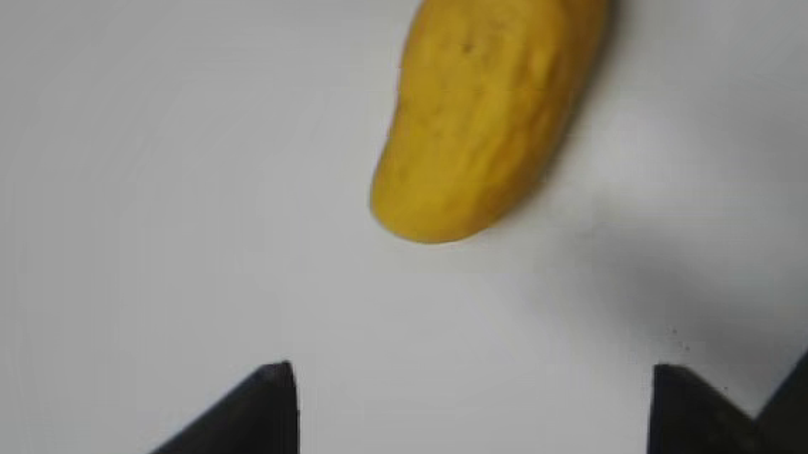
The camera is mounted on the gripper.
### What is the separation between the fingertips and the mango, in inches? No need to be exact.
5

